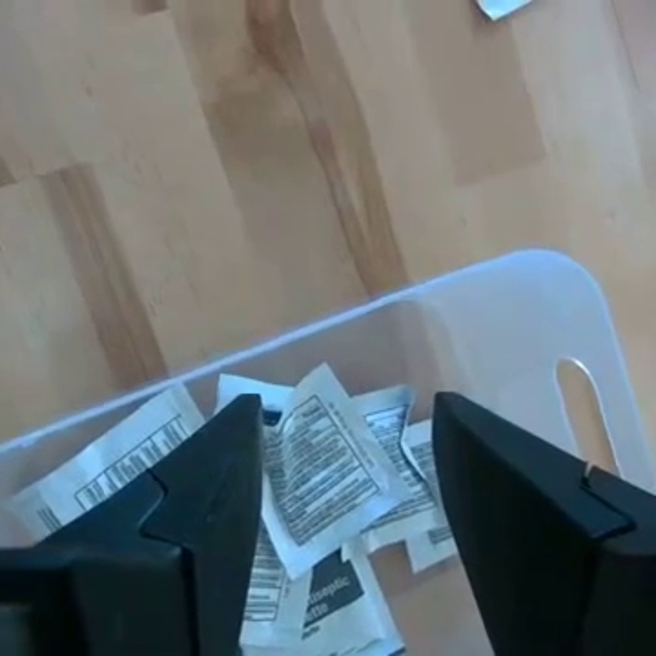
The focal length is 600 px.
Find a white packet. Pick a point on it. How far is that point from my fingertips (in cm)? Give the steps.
Where the fingertips would meet: pixel (363, 426), depth ~ 10.9 cm
White packet: pixel (155, 429), depth ~ 20.2 cm
Forward = object depth - fingertip depth = 20.2 - 10.9 = 9.3 cm
Right of the fingertips ~ -6.1 cm
Down from the fingertips ~ 1.7 cm
Total distance = sqrt(forward**2 + right**2 + down**2) = sqrt(9.3**2 + (-6.1)**2 + 1.7**2) = 11.3 cm
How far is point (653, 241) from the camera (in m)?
0.262
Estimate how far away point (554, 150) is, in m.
0.250
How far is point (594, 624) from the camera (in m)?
0.061
